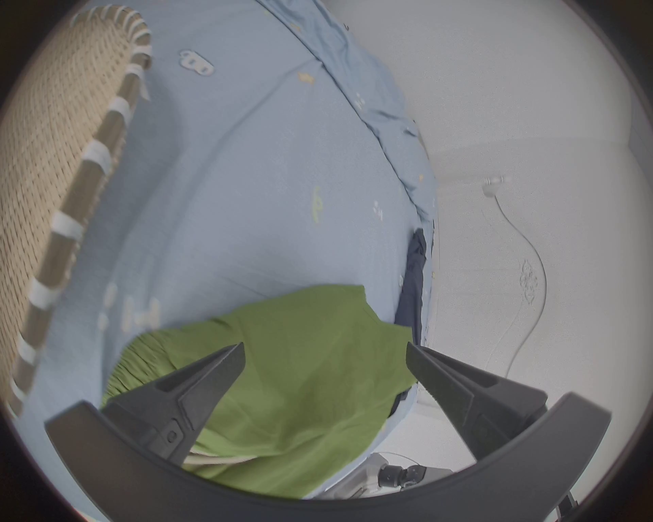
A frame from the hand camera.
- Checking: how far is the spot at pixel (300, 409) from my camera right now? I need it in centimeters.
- 15.8cm.
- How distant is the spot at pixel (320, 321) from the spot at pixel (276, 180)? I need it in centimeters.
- 16.3cm.
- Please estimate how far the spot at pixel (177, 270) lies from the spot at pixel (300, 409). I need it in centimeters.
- 18.4cm.
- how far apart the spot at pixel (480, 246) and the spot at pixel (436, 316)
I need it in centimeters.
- 47.4cm.
